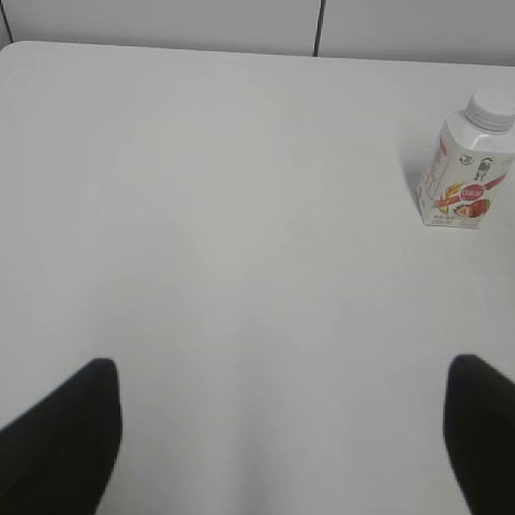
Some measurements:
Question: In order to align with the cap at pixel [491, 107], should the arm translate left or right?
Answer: right

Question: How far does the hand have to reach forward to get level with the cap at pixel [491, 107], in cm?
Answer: 34.5 cm

